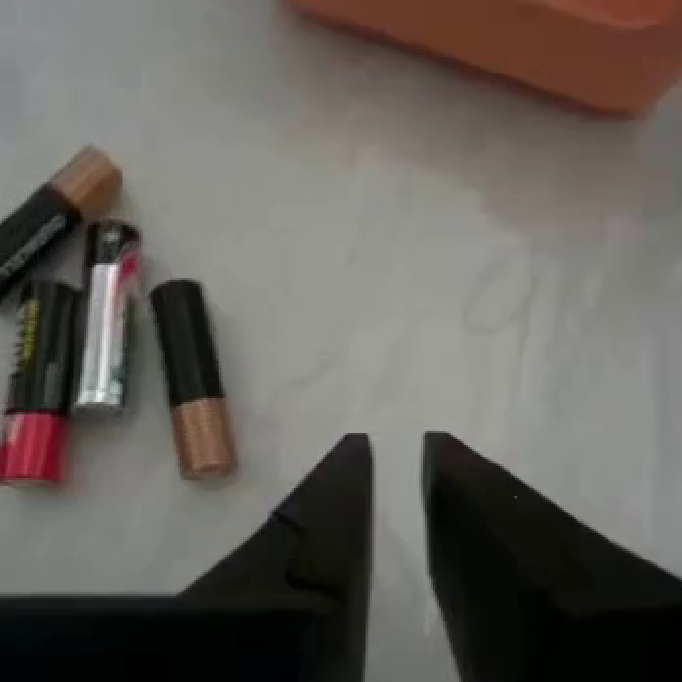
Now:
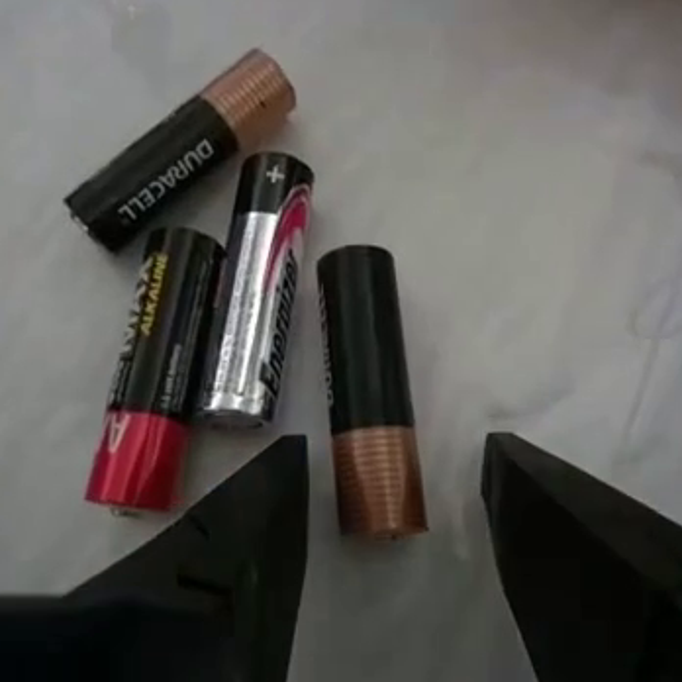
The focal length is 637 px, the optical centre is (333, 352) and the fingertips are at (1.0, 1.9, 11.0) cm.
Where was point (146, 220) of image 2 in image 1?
[18, 275]
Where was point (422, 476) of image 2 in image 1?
[233, 428]
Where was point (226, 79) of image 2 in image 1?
[67, 170]
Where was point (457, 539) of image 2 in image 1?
[259, 468]
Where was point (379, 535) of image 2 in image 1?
[205, 469]
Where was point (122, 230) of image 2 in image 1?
[0, 285]
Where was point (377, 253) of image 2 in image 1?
[190, 286]
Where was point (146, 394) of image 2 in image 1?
[32, 400]
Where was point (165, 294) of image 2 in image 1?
[39, 329]
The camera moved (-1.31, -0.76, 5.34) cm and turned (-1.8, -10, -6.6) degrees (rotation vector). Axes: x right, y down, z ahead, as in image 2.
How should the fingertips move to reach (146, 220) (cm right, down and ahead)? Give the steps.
In image 1: (18, 275)
Lens distortion: small, but the shift is too small to rely on once the turn is undone
Depth by eye ≈ 11.5 cm
Right of the camera = (x - centre x) · depth / focal length = (146 - 333) · 11.5 / 637 = -3.4 cm
Down from the camera = (y - centre y) · depth / focal length = (220 - 352) · 11.5 / 637 = -2.4 cm
From the fingertips = (right, down, depth) - fingertips = (-3.4, -2.4, 11.5) - (1.0, 1.9, 11.0) = (-4.4, -4.3, 0.5) cm
Would closing now pinch that exact spot? no
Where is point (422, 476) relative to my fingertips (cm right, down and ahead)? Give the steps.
In image 1: (233, 428)
Lens distortion: small
Without the rotation = (233, 428) rotated by (1.8, 10, 6.6) degrees = (338, 401)
Shift in x = 338 - 422 = -84 px
Pixels from centre = 338 - 333 = 5 px
Depth = (focal length · move right - pixels from centre · move ahead) / shift = (637 · (-1.31) - 5 · 5.34) / (-84) = (-834.47 - 26.7) / (-84) = -861.17 / (-84) = 10.3 cm
Right of the camera = (x - centre x) · depth / focal length = (422 - 333) · 10.3 / 637 = 1.4 cm
Down from the camera = (y - centre y) · depth / focal length = (476 - 352) · 10.3 / 637 = 2.0 cm
From the fingertips = (right, down, depth) - fingertips = (1.4, 2.0, 10.3) - (1.0, 1.9, 11.0) = (0.4, 0.1, -0.7) cm
Would closing now pinch that exact spot? yes
